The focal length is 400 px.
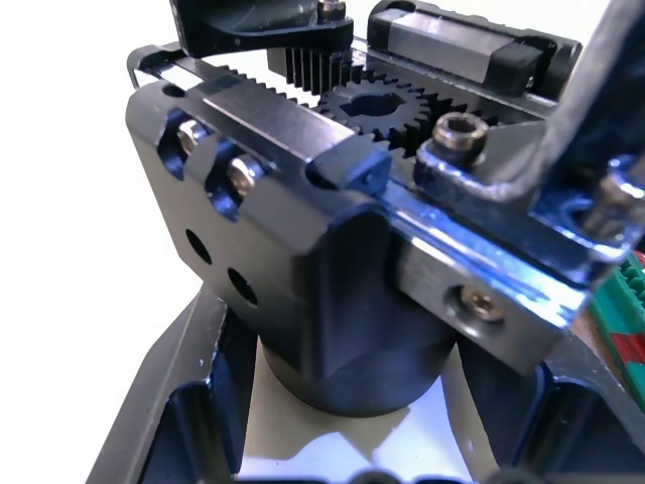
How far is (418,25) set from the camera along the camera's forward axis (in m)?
0.068

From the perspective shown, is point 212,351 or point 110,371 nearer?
point 212,351

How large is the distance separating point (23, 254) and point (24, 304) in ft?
0.061

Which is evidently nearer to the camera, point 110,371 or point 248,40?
point 248,40

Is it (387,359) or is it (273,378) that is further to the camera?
(273,378)

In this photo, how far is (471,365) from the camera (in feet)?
0.249

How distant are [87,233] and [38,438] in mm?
58

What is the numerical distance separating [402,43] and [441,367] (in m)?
0.062

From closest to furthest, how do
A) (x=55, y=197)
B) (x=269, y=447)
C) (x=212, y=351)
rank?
1. (x=212, y=351)
2. (x=269, y=447)
3. (x=55, y=197)

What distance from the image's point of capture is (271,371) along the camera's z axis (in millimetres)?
90

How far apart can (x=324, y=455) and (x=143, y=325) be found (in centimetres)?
5.3

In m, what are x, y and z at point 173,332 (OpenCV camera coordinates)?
(-0.024, 0.015, 0.064)

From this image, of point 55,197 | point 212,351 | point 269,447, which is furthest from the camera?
point 55,197

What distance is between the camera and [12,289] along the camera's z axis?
105 mm

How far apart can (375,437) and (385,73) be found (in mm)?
73

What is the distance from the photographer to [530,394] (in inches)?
2.37

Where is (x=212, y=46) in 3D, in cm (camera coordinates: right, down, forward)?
(-1.8, -3.2, 6.4)

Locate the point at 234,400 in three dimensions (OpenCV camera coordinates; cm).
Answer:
(-1.5, 2.6, 6.6)

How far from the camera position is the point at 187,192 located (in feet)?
0.174

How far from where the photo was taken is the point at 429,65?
0.223 ft

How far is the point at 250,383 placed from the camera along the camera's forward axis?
74 mm

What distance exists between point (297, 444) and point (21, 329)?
0.241 feet

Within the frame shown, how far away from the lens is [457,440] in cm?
8.4
